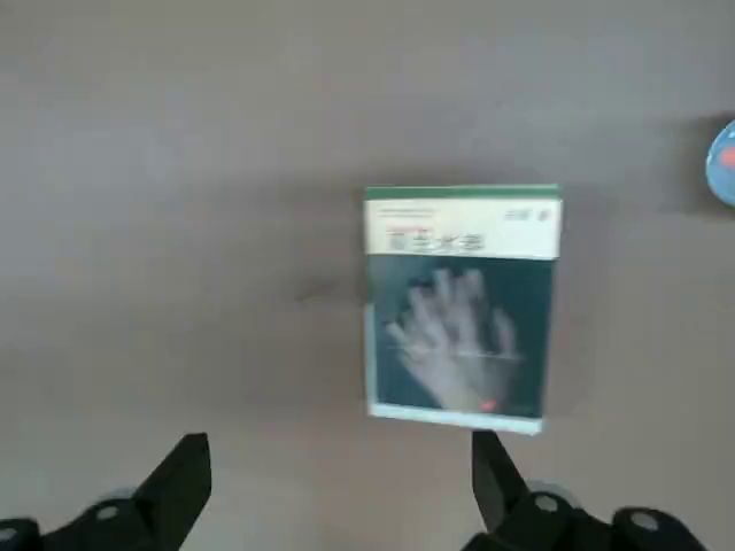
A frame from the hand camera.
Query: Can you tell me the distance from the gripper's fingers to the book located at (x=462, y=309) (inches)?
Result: 11.0
